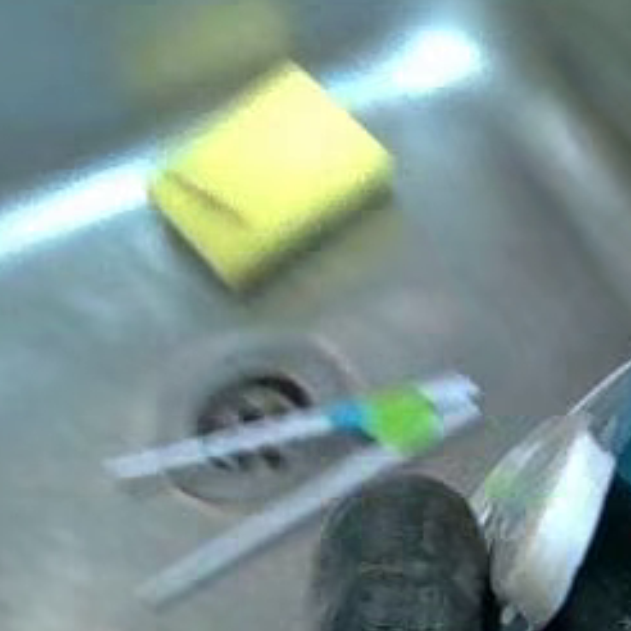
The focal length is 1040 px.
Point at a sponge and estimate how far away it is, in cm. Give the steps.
Pixel: (286, 162)
Edge pixels: (189, 243), (345, 113)
Apparent size = sqrt((345 - 189)**2 + (243 - 113)**2) = 203 px
Physical size ~ 9.1 cm
Distance = focal length * physical size / apparent size = 1040 * 9.1 / 203 = 46.6 cm
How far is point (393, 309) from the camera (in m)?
0.454
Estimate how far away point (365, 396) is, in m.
0.436
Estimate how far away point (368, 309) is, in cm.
45.5
